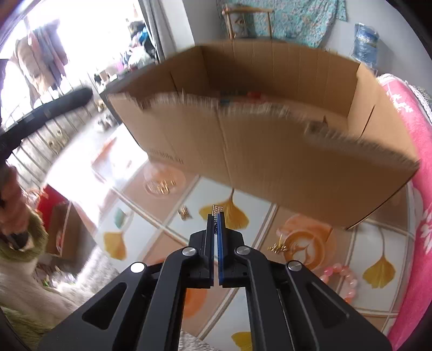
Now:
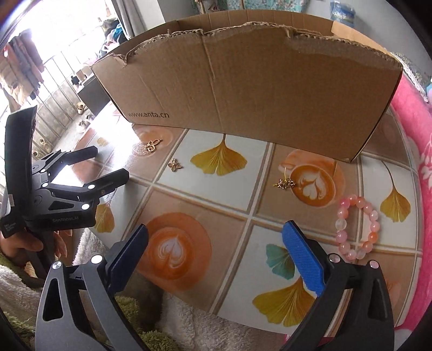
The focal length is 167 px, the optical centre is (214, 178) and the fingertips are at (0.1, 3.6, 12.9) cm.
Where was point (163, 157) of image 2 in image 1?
[175, 201]
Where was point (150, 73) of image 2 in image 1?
[165, 125]
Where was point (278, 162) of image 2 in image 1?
[277, 226]
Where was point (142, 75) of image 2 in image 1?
[157, 124]
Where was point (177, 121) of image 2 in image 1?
[190, 169]
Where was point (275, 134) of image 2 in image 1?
[279, 199]
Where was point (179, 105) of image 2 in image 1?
[192, 158]
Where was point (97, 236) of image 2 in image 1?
[110, 260]
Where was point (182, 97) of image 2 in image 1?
[195, 153]
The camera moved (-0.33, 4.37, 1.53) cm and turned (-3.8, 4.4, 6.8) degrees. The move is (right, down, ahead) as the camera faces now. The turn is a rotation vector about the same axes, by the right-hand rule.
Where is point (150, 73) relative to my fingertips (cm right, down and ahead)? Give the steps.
Match in image 1: (165, 125)
Lens distortion: too large to triangulate
Depth: about 12.0 cm
Right of the camera: about -5.7 cm
Down from the camera: about -9.5 cm
Offset = (right, down, depth) - fingertips = (-5.7, -9.5, 12.0) - (0.1, 3.6, 12.9) = (-5.8, -13.1, -0.9) cm
If I closed now, would that point be between the fingertips? no
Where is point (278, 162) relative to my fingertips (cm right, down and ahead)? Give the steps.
Match in image 1: (277, 226)
Lens distortion: too large to triangulate
Depth: about 14.1 cm
Right of the camera: about 5.7 cm
Down from the camera: about -1.5 cm
Offset = (right, down, depth) - fingertips = (5.7, -1.5, 14.1) - (0.1, 3.6, 12.9) = (5.6, -5.1, 1.2) cm
If I closed now, would that point be between the fingertips? no
